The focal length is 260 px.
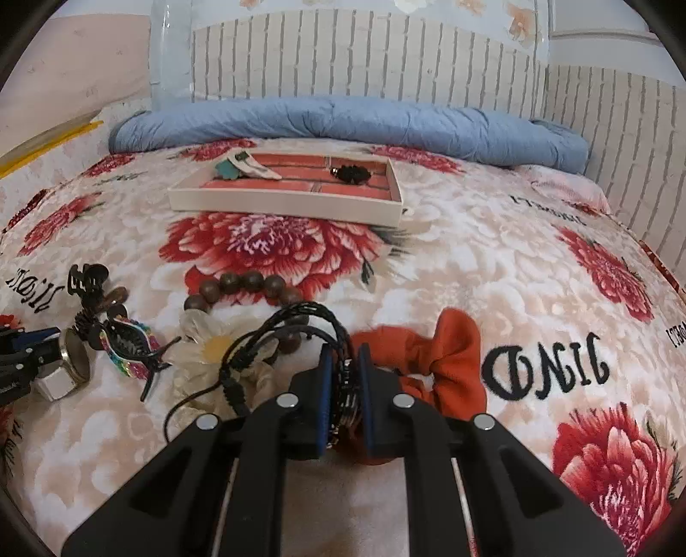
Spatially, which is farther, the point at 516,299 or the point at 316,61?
the point at 316,61

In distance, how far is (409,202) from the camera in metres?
0.388

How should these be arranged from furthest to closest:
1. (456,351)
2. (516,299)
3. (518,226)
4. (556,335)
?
(518,226)
(516,299)
(556,335)
(456,351)

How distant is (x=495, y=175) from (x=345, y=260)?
2.160ft

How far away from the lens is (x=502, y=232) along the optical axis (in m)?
0.334

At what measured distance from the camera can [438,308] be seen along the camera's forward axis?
0.709 ft

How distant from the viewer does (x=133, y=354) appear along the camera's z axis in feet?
0.423

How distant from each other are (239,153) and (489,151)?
0.755 metres

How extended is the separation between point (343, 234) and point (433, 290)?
124mm

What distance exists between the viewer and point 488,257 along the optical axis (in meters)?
0.277

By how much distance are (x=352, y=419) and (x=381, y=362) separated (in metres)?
0.043

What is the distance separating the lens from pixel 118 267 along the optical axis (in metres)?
0.220

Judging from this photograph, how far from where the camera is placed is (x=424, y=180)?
0.459m

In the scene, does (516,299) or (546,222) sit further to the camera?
(546,222)

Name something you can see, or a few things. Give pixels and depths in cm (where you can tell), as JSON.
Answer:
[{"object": "black braided bracelet", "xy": [295, 330]}, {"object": "orange scrunchie", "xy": [433, 364], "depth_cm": 12.6}]

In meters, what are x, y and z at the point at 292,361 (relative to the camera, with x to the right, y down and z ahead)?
(-0.034, 0.053, 0.166)

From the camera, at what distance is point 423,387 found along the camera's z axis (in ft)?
0.411

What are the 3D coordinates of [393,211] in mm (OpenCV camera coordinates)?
(60, -83, 306)
